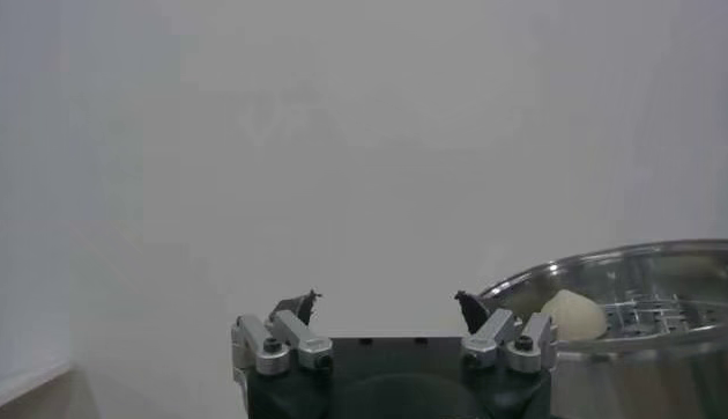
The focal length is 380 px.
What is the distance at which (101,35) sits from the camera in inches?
25.80

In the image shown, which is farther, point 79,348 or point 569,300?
point 79,348

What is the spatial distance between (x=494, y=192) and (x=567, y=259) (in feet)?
0.700

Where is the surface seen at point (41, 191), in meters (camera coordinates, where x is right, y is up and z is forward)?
(-0.559, 0.031, 0.656)

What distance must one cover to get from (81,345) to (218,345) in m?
0.239

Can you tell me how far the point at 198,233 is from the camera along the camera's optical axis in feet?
2.213

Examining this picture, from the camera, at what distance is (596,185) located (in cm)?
71.0

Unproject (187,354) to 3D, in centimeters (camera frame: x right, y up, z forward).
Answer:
(-31.5, -25.9, 67.7)

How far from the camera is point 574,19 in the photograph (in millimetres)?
708

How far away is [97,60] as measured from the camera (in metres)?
0.657

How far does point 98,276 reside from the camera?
2.184 feet

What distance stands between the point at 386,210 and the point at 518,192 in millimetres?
248

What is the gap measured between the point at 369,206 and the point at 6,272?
0.638 m

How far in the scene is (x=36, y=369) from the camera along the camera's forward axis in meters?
0.646

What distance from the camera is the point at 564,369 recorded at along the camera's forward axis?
0.959ft

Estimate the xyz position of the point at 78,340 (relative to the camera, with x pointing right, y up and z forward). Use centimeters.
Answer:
(-50.4, -23.1, 66.6)

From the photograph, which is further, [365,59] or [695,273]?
[365,59]

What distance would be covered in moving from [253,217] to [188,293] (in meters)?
0.178

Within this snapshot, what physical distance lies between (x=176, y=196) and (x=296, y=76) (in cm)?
29.9

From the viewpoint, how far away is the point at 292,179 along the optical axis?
68.3 centimetres

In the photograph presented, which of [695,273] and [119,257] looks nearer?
[695,273]
